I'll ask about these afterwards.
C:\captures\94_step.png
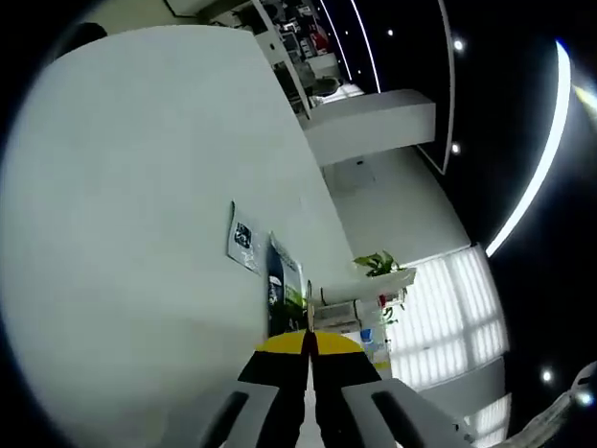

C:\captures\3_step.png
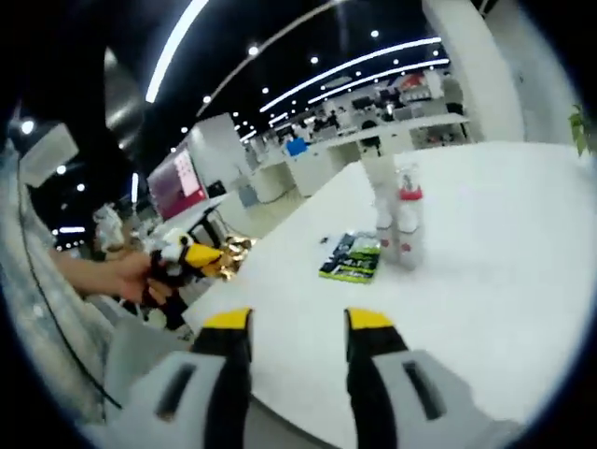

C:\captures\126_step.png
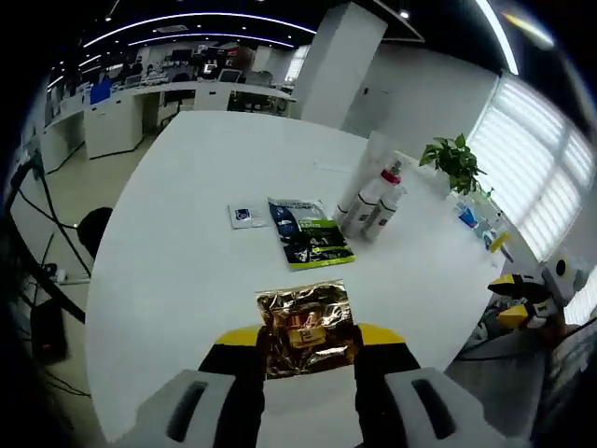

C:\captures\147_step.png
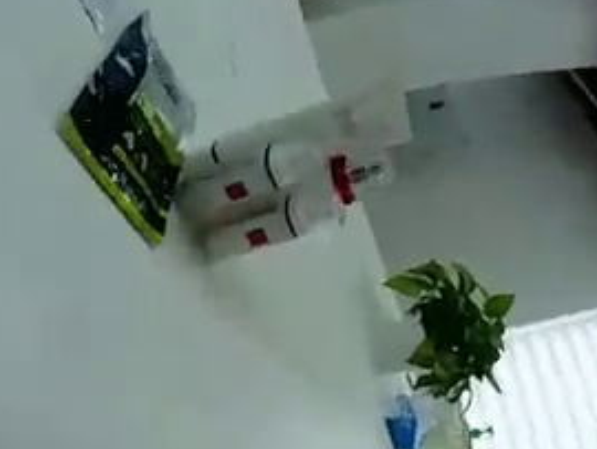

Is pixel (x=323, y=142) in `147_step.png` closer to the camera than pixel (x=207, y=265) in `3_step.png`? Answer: no
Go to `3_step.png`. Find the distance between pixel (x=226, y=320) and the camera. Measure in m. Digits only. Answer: 0.09
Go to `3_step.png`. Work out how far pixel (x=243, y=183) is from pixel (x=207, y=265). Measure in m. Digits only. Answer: 4.28
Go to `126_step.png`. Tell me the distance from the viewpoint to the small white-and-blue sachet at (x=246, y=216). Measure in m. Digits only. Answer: 0.31
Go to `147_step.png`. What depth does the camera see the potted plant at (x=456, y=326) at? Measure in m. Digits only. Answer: 1.08
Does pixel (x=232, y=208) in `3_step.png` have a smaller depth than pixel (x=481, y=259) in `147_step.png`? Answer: yes
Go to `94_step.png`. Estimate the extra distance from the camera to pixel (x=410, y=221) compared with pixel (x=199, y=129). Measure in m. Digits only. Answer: 2.44
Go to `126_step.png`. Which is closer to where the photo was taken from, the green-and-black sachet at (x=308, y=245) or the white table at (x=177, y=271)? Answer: white table
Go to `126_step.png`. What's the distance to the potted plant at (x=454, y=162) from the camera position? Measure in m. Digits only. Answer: 0.77
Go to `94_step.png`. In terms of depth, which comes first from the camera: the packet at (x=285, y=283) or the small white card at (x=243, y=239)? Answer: small white card
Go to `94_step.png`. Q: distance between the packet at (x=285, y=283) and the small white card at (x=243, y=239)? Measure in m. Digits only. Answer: 0.09
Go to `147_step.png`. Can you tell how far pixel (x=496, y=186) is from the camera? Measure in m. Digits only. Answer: 3.00
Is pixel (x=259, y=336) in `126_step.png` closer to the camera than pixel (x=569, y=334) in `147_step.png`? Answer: yes
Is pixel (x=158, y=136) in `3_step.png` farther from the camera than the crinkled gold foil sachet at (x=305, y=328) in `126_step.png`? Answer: yes
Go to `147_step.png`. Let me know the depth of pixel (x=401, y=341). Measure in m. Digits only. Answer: 1.14
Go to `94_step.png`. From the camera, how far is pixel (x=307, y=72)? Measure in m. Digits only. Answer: 2.47
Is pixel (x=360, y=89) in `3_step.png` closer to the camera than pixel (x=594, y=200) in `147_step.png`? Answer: no
